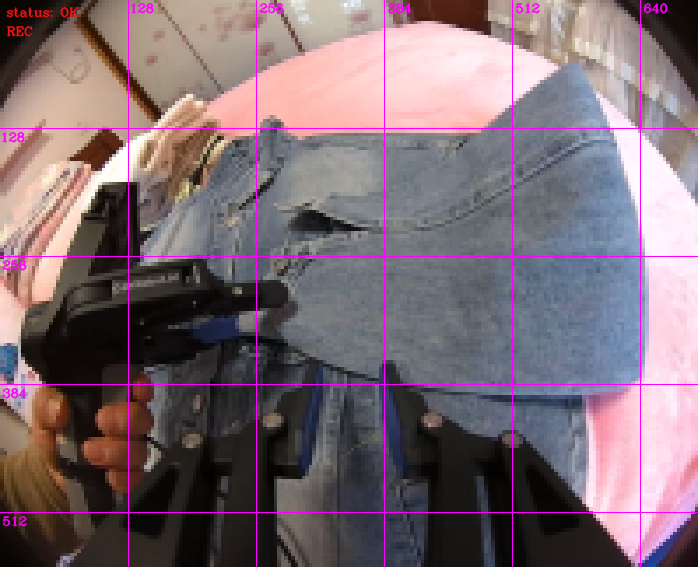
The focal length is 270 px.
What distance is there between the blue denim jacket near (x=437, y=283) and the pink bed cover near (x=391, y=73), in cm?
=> Around 47.5cm.
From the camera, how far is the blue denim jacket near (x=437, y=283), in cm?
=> Around 16.1cm.
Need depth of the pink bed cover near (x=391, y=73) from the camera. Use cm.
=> Around 37.3cm.
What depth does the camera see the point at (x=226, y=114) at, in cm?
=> Around 65.7cm.
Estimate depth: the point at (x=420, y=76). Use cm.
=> Around 33.2cm.
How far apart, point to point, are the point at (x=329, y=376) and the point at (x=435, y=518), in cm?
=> Around 12.8cm.
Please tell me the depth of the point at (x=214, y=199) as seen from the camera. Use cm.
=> Around 32.0cm.
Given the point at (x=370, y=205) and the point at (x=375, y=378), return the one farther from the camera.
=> The point at (x=370, y=205).
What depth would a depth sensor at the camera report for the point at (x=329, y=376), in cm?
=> Around 16.7cm.
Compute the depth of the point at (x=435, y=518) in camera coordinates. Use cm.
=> Around 4.3cm.
